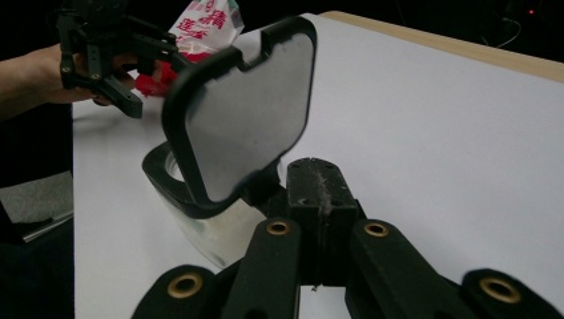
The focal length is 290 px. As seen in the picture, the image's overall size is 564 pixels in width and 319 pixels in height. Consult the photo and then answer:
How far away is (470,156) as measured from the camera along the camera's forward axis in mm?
257

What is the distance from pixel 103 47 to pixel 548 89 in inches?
18.69

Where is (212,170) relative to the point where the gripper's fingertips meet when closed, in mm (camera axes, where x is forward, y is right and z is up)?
(8, -38, 2)

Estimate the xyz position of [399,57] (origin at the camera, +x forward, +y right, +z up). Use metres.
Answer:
(0.413, 0.169, 0.146)

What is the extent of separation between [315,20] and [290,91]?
1.681 ft

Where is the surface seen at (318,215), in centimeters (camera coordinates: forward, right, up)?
(7.7, 1.0, -1.5)

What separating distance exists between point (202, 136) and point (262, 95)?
3.2 cm

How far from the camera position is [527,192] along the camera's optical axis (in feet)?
0.727

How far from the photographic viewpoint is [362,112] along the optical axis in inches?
12.97

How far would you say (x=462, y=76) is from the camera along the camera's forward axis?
355mm

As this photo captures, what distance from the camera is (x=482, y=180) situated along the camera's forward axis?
236 millimetres

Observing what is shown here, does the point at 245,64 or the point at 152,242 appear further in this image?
the point at 152,242

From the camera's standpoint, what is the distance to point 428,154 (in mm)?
266

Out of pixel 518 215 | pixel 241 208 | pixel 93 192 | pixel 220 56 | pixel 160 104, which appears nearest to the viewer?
pixel 220 56

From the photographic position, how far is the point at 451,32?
4.522ft

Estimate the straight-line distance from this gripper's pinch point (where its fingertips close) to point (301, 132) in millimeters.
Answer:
53

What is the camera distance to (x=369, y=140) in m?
0.292

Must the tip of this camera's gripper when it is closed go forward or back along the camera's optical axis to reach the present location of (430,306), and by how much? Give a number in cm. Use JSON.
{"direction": "back", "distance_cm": 6.4}

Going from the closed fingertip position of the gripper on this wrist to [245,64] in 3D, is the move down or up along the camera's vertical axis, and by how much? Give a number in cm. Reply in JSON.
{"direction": "up", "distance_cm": 4.3}

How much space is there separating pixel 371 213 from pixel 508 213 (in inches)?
3.83

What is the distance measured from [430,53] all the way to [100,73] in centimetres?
41.4

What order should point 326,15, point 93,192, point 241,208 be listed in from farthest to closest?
point 326,15, point 93,192, point 241,208

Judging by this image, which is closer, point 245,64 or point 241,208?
point 245,64

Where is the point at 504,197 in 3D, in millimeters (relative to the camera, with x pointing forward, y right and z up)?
(221, 172, -29)

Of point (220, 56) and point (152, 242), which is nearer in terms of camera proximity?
point (220, 56)

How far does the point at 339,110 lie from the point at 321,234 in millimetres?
277

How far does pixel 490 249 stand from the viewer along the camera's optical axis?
0.634ft
